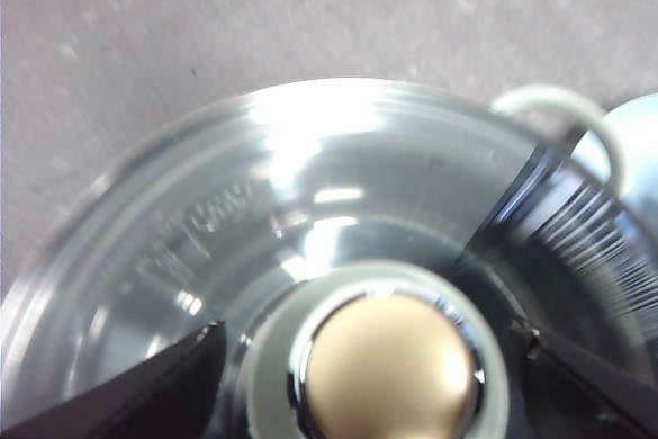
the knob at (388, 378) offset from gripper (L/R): 0.5 cm right.
